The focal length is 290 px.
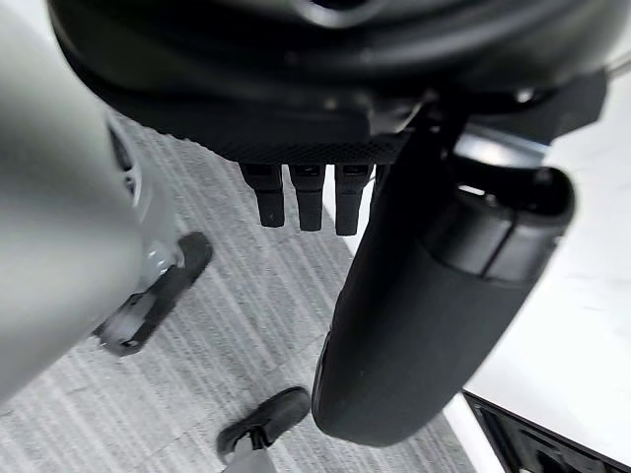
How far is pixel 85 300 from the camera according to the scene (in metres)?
0.135

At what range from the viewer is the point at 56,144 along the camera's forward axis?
0.118m

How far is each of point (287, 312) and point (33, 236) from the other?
1.700ft

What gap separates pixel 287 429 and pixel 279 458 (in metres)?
0.074

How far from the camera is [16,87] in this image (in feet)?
0.346

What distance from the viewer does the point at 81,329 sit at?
144mm

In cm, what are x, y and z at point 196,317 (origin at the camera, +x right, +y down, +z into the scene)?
(-25.2, 12.9, 55.9)

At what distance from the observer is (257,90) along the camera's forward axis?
0.152ft

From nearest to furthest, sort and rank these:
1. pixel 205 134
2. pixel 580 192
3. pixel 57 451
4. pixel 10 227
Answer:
pixel 205 134 < pixel 10 227 < pixel 580 192 < pixel 57 451

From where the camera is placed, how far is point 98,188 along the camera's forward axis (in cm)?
13.8

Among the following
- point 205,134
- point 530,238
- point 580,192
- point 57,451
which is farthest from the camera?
point 57,451

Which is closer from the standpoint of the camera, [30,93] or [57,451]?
[30,93]

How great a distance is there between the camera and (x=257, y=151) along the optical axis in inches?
2.72

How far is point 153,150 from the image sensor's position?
54.5 cm

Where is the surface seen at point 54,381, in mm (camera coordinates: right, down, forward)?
(-469, 226, 493)

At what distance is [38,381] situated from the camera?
0.486 meters

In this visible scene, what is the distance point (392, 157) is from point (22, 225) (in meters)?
0.127

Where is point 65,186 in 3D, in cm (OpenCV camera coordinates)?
(-10.7, -2.6, 11.9)

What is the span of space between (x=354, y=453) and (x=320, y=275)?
0.388 metres

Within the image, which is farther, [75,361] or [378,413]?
[75,361]

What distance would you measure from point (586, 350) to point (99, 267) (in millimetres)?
397

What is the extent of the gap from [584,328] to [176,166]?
0.642 metres

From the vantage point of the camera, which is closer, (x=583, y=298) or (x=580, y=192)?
(x=580, y=192)
